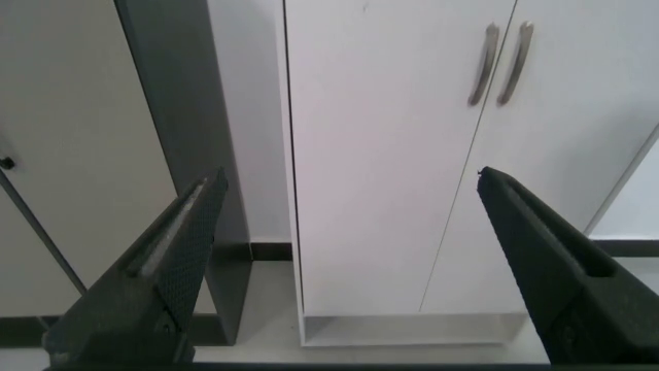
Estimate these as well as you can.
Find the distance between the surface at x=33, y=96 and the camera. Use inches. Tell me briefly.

Relative to the camera, the surface at x=33, y=96 sits at a depth of 15.4 inches.

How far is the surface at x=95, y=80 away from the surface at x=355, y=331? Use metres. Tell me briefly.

distance from the surface at x=95, y=80 to the surface at x=355, y=331 is roughly 0.667 metres

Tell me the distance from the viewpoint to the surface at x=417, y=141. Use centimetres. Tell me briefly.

The depth of the surface at x=417, y=141 is 43.6 centimetres.

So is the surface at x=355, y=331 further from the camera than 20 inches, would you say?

Yes

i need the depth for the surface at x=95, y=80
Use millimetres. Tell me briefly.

Relative to the camera, the surface at x=95, y=80 sits at a depth of 378 millimetres.

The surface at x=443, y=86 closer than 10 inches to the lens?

No

